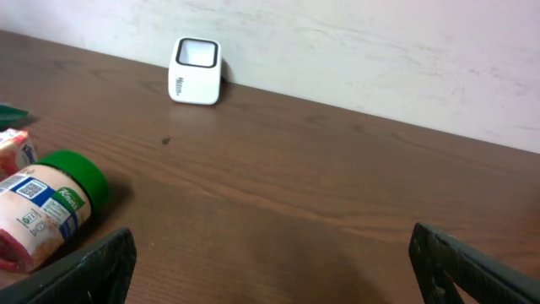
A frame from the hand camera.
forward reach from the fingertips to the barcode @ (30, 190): 9.9 centimeters
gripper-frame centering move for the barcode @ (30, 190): 17.8 centimeters left, 4.0 centimeters down
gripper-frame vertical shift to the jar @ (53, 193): 4.7 centimeters down
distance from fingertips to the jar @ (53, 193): 20.4 centimeters
